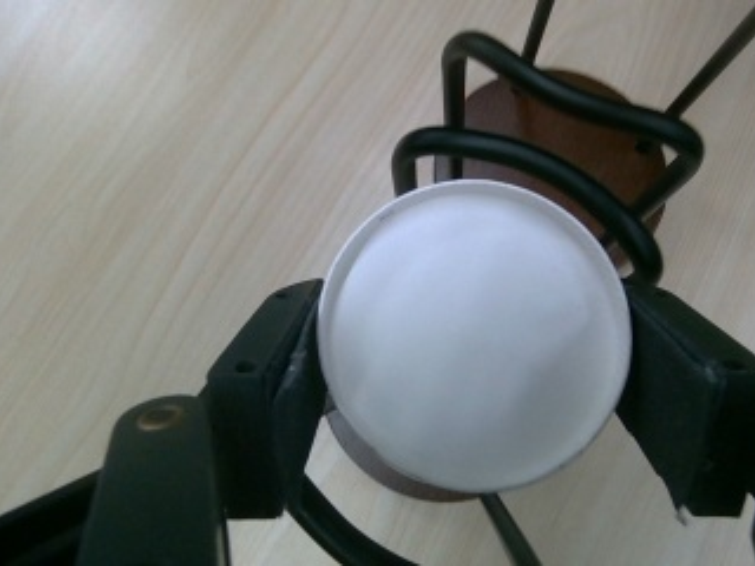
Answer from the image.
(1) For my lab report, what is the width of the white paper cup at [475, 314] in centimeters? Leave out the unit.
Solution: 5.0
(2) How far is the white paper cup at [475, 314] from where the picture was taken in centimeters? Leave out the unit.
Solution: 8.4
